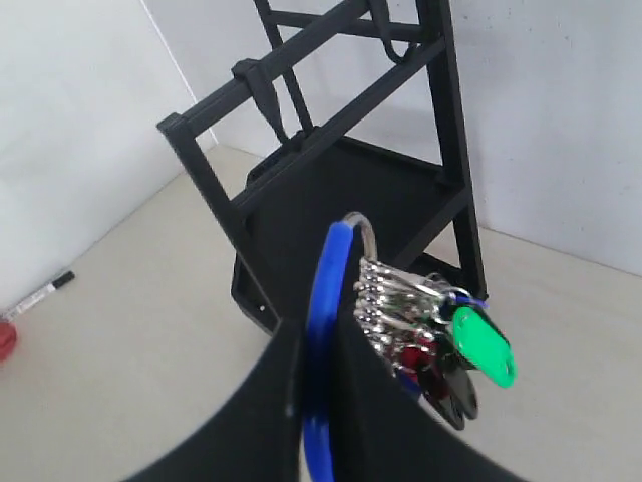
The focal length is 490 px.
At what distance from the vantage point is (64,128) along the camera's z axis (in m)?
0.823

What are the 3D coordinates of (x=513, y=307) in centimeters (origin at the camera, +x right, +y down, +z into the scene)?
(21.8, 9.8, 56.1)

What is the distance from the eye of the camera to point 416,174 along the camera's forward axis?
1.587ft

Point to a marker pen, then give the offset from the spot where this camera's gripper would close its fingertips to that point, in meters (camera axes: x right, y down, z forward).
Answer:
(39, 292), offset (-0.476, 0.090, 0.731)

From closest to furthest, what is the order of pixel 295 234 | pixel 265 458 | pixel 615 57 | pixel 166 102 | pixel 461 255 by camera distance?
pixel 265 458 → pixel 615 57 → pixel 295 234 → pixel 461 255 → pixel 166 102

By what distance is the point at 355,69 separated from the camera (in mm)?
589

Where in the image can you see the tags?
[441,341]

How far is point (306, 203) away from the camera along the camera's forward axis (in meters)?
0.508

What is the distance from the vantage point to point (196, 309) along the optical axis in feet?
2.346

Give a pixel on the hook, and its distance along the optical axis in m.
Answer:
[269, 101], 0.268 m

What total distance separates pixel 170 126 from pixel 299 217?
0.870ft

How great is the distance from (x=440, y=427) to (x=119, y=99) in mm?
913

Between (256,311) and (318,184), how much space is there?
0.160m

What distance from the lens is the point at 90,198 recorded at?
89.3cm

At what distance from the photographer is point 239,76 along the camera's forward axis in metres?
0.258

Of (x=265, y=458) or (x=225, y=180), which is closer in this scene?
(x=265, y=458)

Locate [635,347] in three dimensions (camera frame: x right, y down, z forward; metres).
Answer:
(0.308, 0.124, 0.487)

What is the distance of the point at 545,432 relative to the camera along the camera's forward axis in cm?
45.8

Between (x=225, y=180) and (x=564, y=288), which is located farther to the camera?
(x=225, y=180)

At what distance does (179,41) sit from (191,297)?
1.445ft
